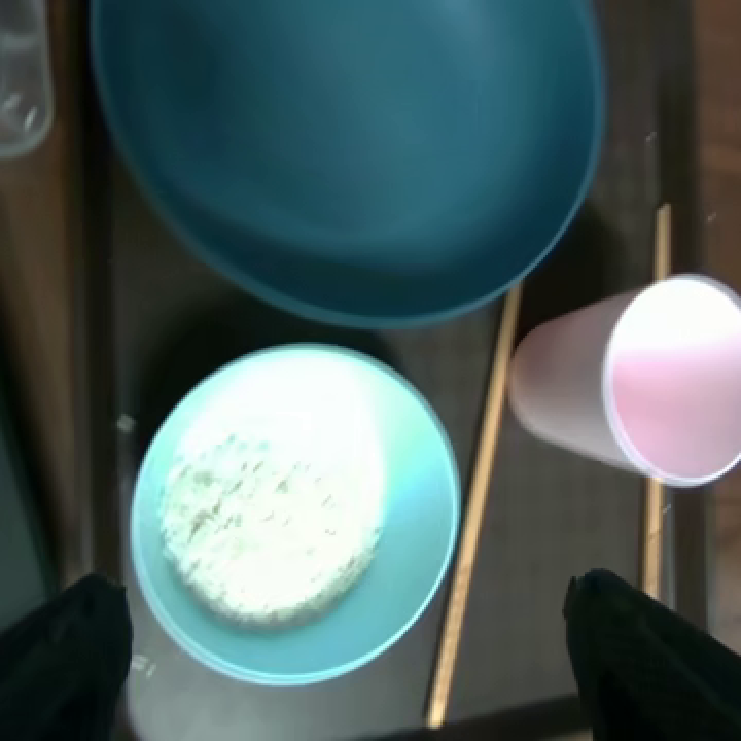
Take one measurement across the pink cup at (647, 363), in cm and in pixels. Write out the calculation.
True size: about 7.3 cm
Edges: (612, 464), (678, 276)
Size in pixels = sqrt((678 - 612)^2 + (464 - 276)^2) = 199 px
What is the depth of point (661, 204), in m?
0.348
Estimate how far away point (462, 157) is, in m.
0.305
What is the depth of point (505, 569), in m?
0.316
